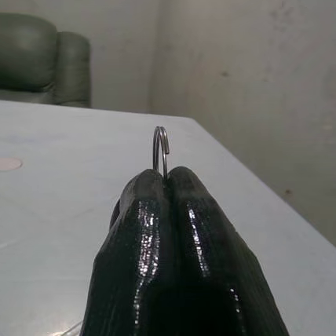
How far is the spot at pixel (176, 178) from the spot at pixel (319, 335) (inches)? About 8.7 in.
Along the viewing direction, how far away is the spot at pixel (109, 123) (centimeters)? About 78.6 cm.
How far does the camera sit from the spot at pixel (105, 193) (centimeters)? About 39.5 cm.
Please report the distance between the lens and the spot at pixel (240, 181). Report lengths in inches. About 19.8 in.
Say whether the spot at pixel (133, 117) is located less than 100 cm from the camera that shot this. Yes.
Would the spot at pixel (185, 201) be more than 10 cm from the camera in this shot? No.
